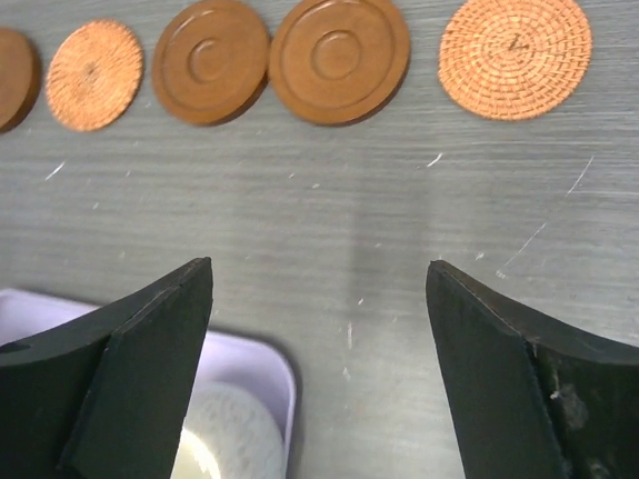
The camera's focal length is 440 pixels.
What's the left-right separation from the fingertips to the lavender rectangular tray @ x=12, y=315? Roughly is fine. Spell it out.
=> left: twenty-eight centimetres
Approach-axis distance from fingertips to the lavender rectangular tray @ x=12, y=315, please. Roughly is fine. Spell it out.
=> ten centimetres
